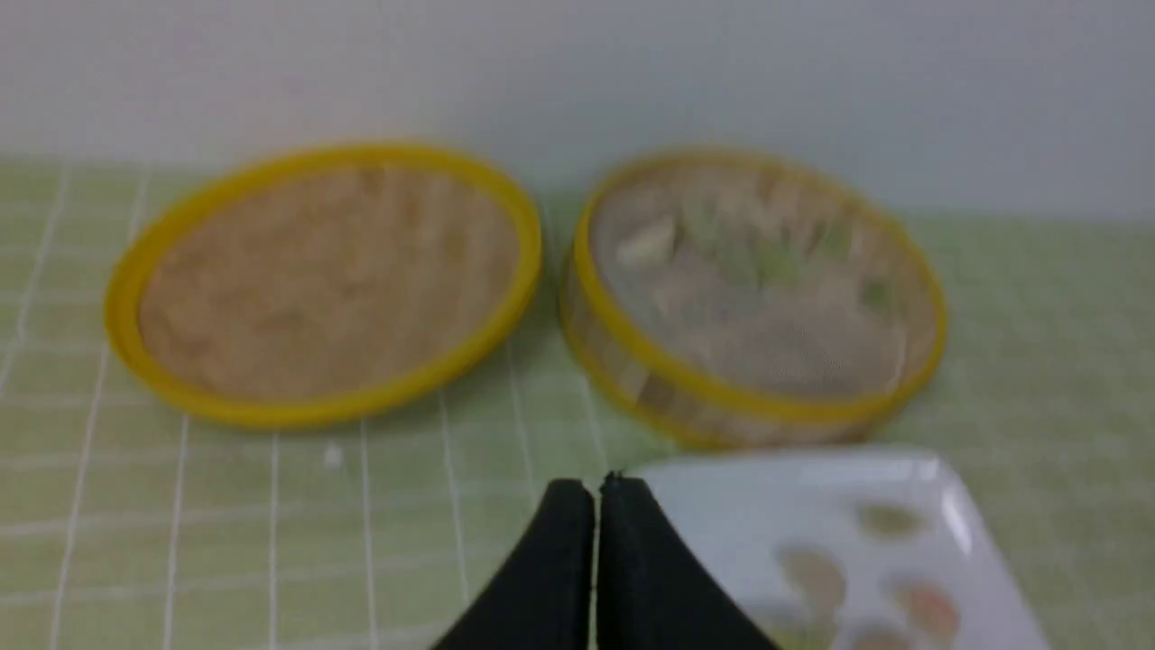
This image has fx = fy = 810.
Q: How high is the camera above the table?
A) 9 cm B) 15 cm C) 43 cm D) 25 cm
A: C)
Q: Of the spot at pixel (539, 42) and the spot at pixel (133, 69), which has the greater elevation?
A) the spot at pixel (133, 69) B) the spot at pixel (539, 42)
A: B)
